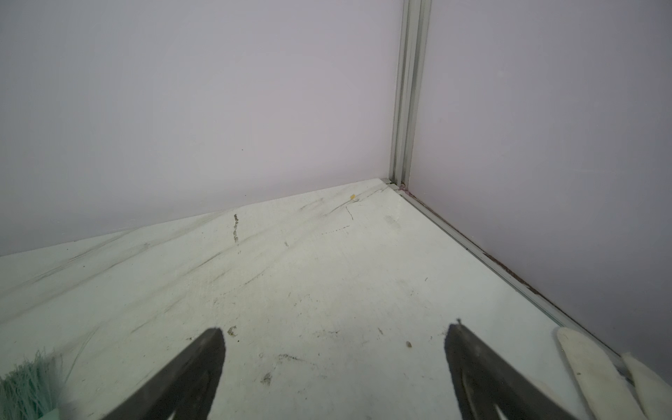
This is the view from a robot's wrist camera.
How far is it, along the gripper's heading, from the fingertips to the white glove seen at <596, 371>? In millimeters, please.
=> 41 mm
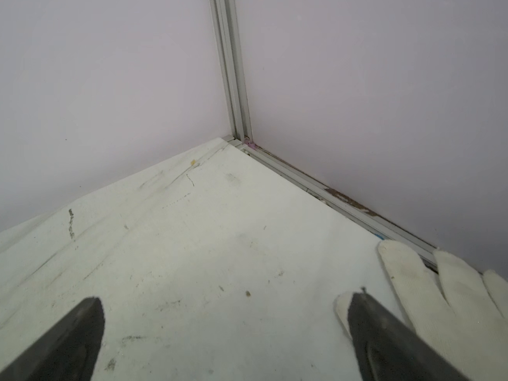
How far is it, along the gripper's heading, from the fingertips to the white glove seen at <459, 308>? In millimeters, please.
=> 60 mm
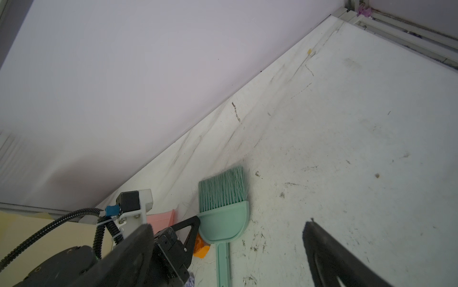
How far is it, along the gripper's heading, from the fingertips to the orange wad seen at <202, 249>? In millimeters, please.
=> 112 mm
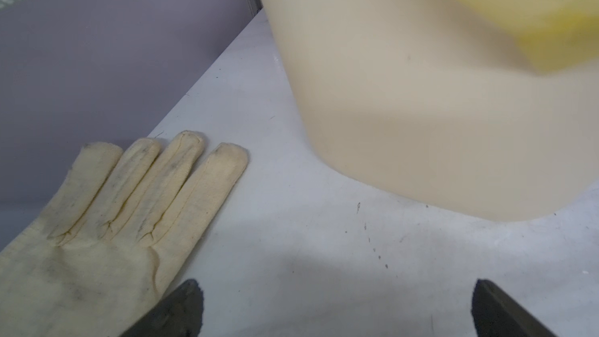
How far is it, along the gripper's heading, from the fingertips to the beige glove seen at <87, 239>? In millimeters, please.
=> 72 mm
